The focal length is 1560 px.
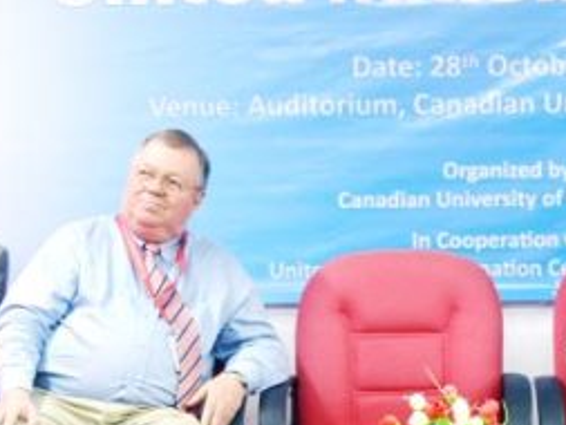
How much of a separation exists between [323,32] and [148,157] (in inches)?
28.0

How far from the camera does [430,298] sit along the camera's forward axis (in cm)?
428

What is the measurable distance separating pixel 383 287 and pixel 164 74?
938mm

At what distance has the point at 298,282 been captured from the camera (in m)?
4.63

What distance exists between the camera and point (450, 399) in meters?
2.55

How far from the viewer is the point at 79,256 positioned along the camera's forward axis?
4.27m

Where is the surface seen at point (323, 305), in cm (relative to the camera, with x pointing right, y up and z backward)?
(11, -25, -429)

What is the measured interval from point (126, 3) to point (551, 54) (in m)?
1.26

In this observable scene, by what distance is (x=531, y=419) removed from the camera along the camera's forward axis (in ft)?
13.1

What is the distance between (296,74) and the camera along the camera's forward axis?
4630 mm

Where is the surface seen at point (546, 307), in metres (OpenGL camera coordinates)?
(0.78, -0.28, -4.60)

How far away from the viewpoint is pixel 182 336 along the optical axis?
4209mm

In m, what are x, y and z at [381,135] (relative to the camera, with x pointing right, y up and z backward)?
(0.29, 0.23, -4.61)

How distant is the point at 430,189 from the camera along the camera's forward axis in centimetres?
460

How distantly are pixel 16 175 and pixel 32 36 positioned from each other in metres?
0.41

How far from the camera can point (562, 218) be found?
4.57m

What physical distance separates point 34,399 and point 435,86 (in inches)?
58.0

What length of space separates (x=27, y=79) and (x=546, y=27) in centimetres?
153
